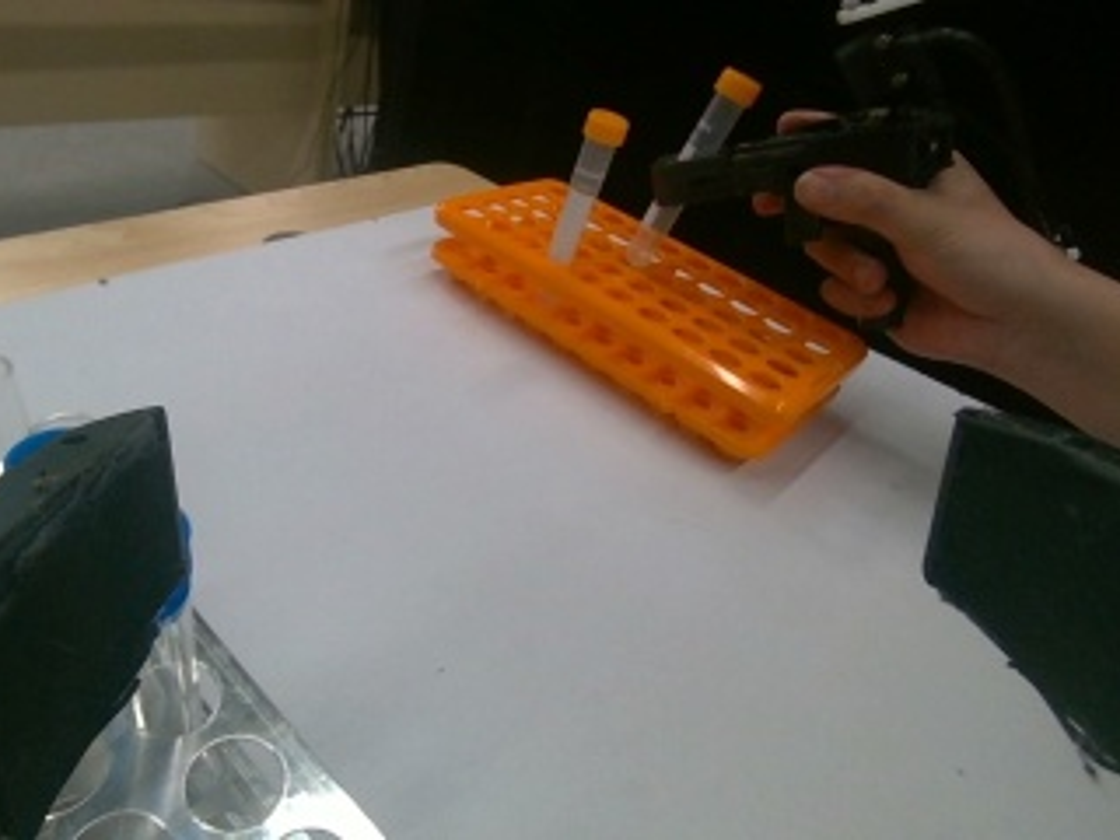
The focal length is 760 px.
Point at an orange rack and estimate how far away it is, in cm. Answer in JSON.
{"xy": [701, 341], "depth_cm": 39.1}
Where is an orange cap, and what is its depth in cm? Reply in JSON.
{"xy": [603, 120], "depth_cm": 37.9}
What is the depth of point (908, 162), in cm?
34.7
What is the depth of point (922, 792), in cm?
26.0
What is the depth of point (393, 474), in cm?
33.3
